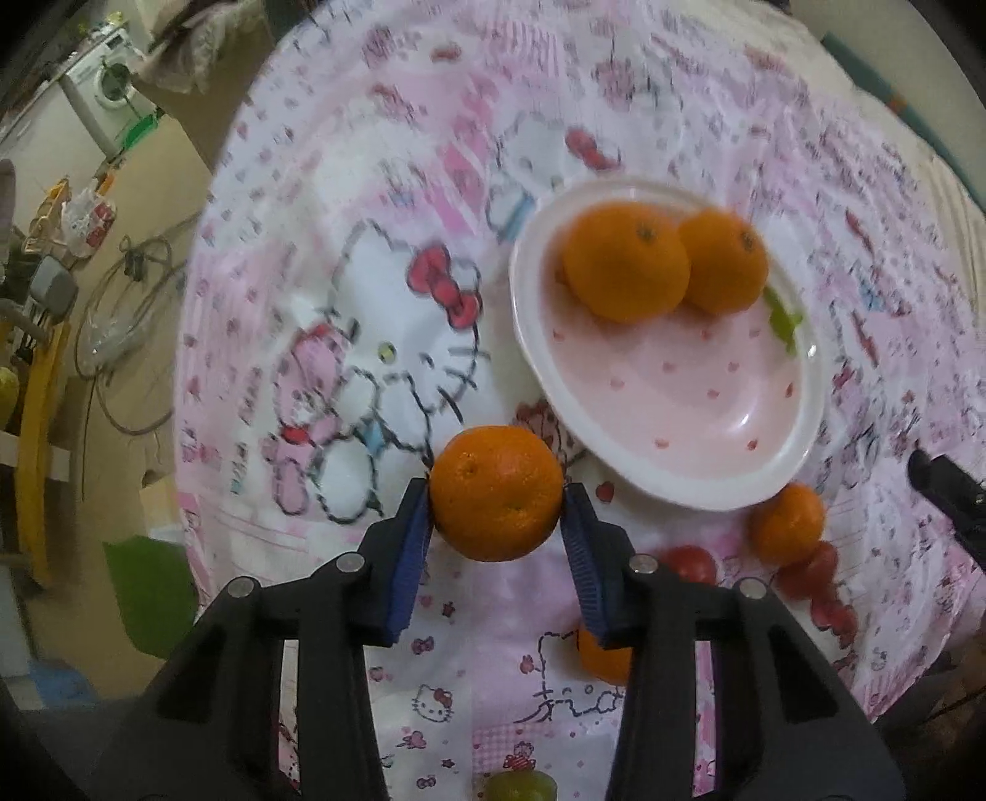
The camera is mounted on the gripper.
What's the grasp width for the orange at pixel (x=494, y=485)? Give it in centimetres. Number only.
Answer:
4.0
which one is more distant the pink-and-white plate or the orange at pixel (x=494, y=485)
Answer:
pink-and-white plate
